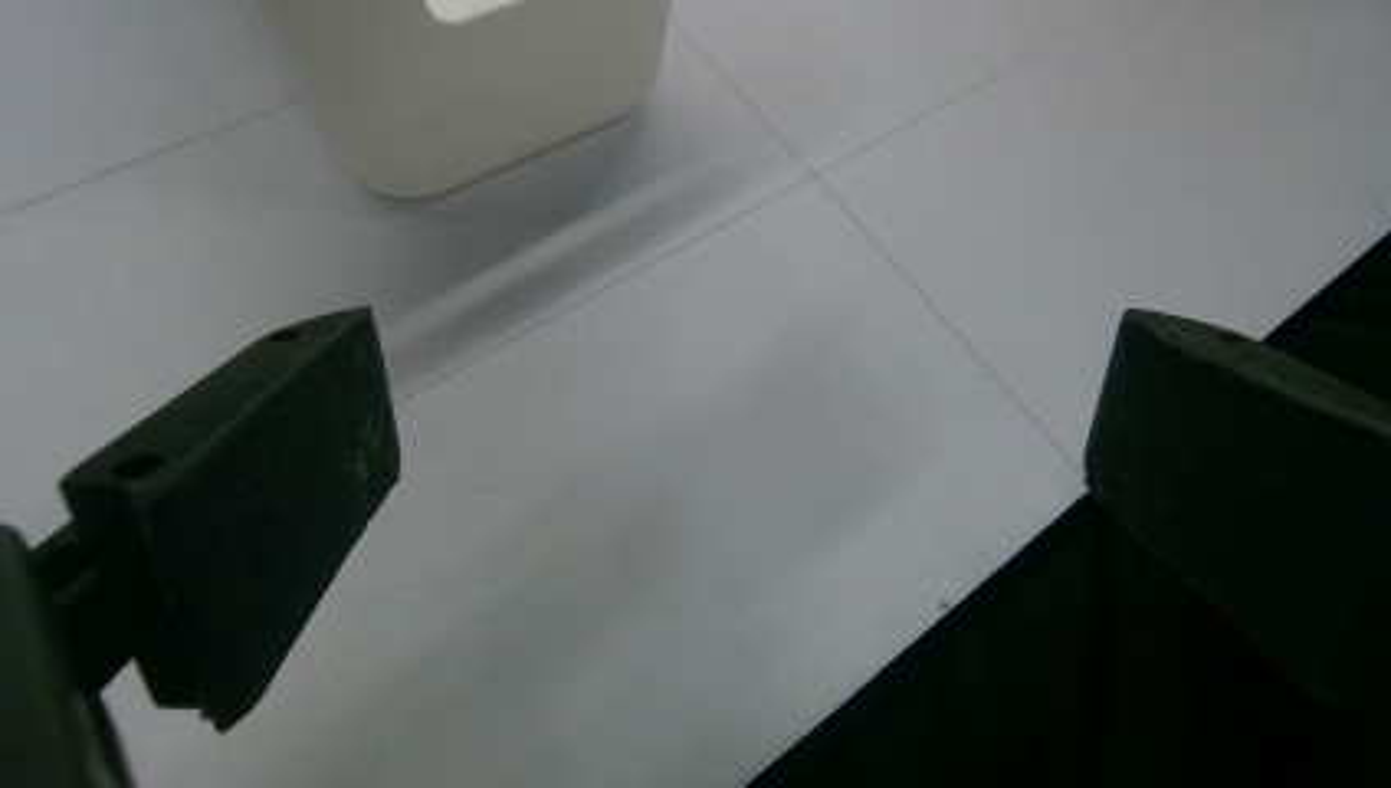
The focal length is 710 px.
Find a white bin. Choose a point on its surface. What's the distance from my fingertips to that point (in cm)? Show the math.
Where the fingertips would meet: pixel (727, 363), depth ≈ 10.8 cm
White bin: pixel (451, 87), depth ≈ 15.1 cm
Forward = object depth - fingertip depth = 15.1 - 10.8 = 4.3 cm
Right of the fingertips ≈ -5.7 cm
Down from the fingertips ≈ -6.1 cm
Total distance = sqrt(forward^2 + right^2 + down^2) = sqrt(4.3^2 + (-5.7)^2 + (-6.1)^2) = 9.4 cm
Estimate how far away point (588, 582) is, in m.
0.15
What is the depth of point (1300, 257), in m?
0.21
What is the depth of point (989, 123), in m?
0.21
